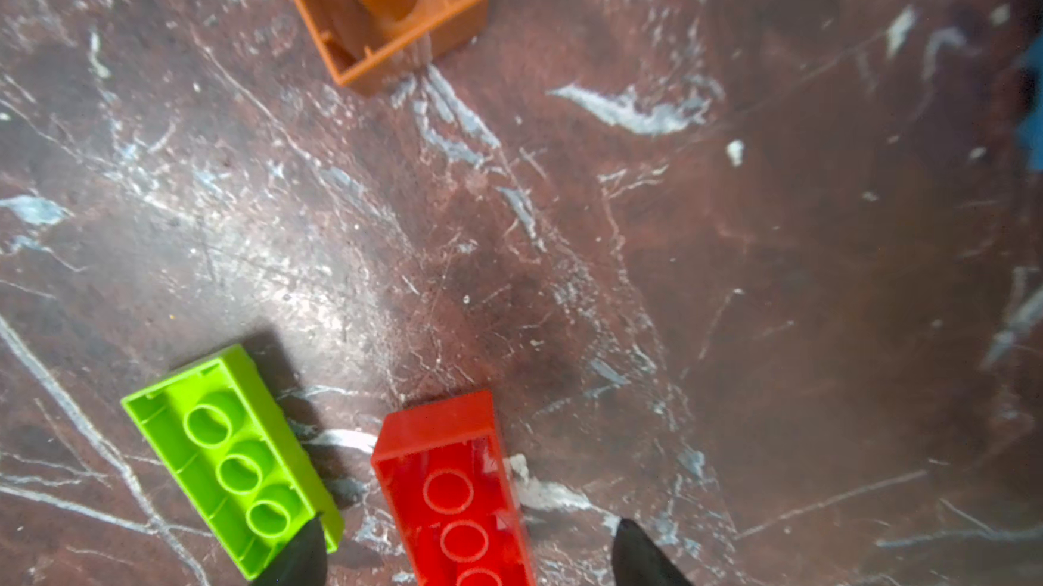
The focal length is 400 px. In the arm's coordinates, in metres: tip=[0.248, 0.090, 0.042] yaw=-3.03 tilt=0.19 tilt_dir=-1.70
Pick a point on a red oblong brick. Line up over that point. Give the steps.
Red oblong brick: pixel (455, 502)
Going straight down, the gripper lands at: (467, 500)
Error right in the picture ≈ -0.003 m
Error up in the picture ≈ -0.002 m
Picture right, in the arm's axes = (cos(yaw), sin(yaw)) = (cos(-3.03), sin(-3.03)) = (-0.994, -0.111)
Picture up, in the arm's axes = (-sin(yaw), cos(yaw)) = (0.111, -0.994)
Move = error right × picture right + error up × picture up = -0.003 × (-0.994, -0.111) + (-0.002) × (0.111, -0.994) = (0.003, 0.002) m
New position = tip + move = (0.248, 0.090) + (0.003, 0.002) = (0.251, 0.092) m
Distance to move = √(0.003² + 0.002²) = 0.004 m
Already lined up (within 0.02 m)? 0.004 < 0.02, so yes
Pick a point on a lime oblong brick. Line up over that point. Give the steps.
Lime oblong brick: pixel (232, 454)
Going straight down, the gripper lands at: (467, 500)
Error right in the picture ≈ -0.067 m
Error up in the picture ≈ 0.005 m
Picture right, in the arm's axes = (cos(yaw), sin(yaw)) = (cos(-3.03), sin(-3.03)) = (-0.994, -0.111)
Picture up, in the arm's axes = (-sin(yaw), cos(yaw)) = (0.111, -0.994)
Move = error right × picture right + error up × picture up = -0.067 × (-0.994, -0.111) + 0.005 × (0.111, -0.994) = (0.067, 0.002) m
New position = tip + move = (0.248, 0.090) + (0.067, 0.002) = (0.315, 0.092) m
Distance to move = √(0.067² + 0.002²) = 0.067 m
Already lined up (within 0.02 m)? 0.067 ≥ 0.02, so no
